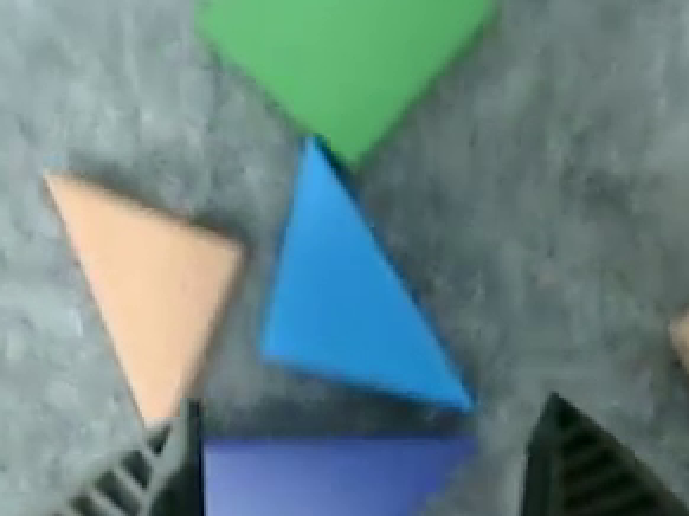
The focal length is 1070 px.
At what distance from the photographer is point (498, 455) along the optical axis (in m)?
0.15

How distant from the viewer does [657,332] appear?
15.5 centimetres

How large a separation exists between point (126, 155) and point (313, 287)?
3.6cm

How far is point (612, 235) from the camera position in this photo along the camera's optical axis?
0.511ft

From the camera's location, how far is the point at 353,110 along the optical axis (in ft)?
0.49

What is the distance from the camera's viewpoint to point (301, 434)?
157mm

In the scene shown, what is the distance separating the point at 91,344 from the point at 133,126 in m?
0.03

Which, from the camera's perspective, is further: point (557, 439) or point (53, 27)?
point (53, 27)

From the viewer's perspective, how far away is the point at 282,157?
0.16 m

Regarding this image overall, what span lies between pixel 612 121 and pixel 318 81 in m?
0.04

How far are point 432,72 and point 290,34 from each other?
2.1cm

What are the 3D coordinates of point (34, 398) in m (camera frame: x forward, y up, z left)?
(0.159, -0.021, 0.046)

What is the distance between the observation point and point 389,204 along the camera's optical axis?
0.16 m

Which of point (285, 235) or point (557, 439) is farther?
point (285, 235)

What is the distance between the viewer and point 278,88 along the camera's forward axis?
0.15 m

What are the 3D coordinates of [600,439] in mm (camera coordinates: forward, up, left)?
(117, -20, -28)

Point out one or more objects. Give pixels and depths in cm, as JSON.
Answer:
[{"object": "lighter blue triangle", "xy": [344, 289], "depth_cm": 15.0}, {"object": "tan triangle", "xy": [157, 289], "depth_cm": 15.1}, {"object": "green square", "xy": [344, 8], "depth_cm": 15.1}]

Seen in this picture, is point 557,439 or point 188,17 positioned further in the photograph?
point 188,17
